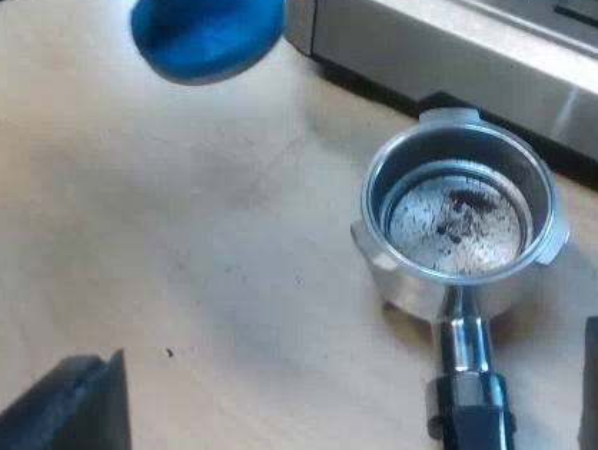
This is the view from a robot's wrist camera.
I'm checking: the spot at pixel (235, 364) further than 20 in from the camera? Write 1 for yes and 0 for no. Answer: 0
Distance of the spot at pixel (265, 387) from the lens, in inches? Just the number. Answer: 11.8
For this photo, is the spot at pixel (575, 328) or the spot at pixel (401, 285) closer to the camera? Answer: spot at pixel (401, 285)
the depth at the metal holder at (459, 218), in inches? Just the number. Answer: 11.1
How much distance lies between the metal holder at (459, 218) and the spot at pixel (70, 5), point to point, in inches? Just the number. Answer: 10.1
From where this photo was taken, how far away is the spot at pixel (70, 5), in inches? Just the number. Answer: 17.5
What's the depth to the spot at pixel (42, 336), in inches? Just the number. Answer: 12.7
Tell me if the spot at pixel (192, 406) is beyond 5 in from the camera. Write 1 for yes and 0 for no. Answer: 1
